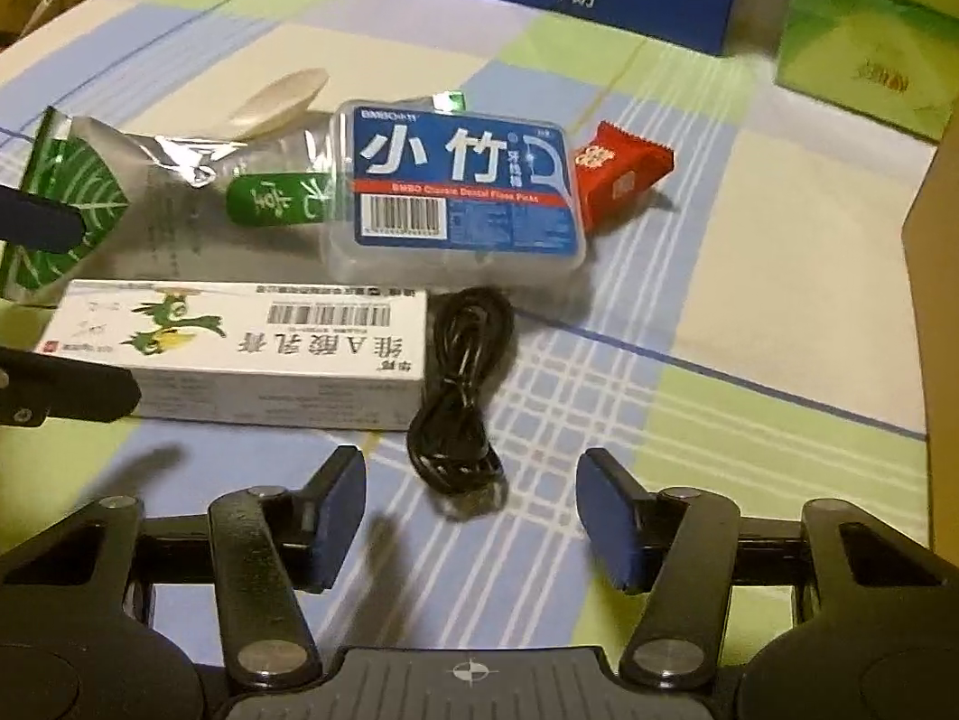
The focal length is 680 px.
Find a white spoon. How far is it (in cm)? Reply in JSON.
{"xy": [282, 95], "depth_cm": 30.3}
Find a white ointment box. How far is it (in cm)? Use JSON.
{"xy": [253, 355], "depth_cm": 18.7}
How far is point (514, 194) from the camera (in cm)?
21.7
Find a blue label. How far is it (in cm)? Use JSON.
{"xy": [461, 189], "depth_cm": 21.1}
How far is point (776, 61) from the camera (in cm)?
40.0
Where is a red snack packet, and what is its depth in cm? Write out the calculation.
Pixel: (622, 171)
Endpoints: (581, 147), (639, 201)
Size in pixels = √((639 - 581)² + (201 - 147)²) = 79 px
Physical size ≈ 3.2 cm
Distance from the camera = focal length · physical size / size in pixels = 680 · 3.2 / 79 = 27.5 cm
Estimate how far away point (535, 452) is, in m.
0.198
